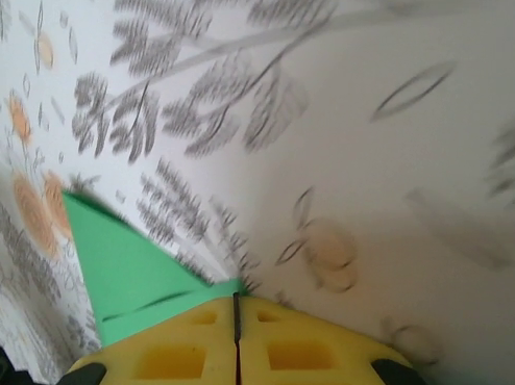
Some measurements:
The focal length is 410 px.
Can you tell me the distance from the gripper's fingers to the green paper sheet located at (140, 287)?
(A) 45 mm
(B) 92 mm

A

